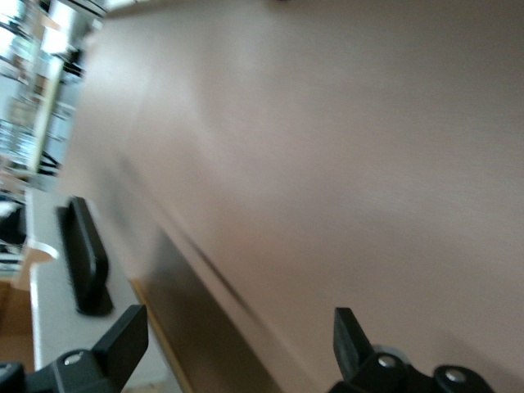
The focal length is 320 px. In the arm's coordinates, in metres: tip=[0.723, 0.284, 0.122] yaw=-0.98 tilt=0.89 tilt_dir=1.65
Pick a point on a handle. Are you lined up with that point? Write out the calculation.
Handle: pixel (81, 253)
Going straight down, the gripper lands at: (360, 302)
Error right in the picture ≈ -0.239 m
Error up in the picture ≈ 0.049 m
Picture right, in the arm's axes = (cos(yaw), sin(yaw)) = (cos(-0.98), sin(-0.98)) = (0.557, -0.830)
Picture up, in the arm's axes = (-sin(yaw), cos(yaw)) = (0.830, 0.557)
Move = error right × picture right + error up × picture up = -0.239 × (0.557, -0.830) + 0.049 × (0.830, 0.557) = (-0.092, 0.226) m
New position = tip + move = (0.723, 0.284) + (-0.092, 0.226) = (0.631, 0.510) m
Length of the move = √((-0.092)² + 0.226²) = 0.244 m
Lined up (within 0.02 m)? 0.244 ≥ 0.02, so no
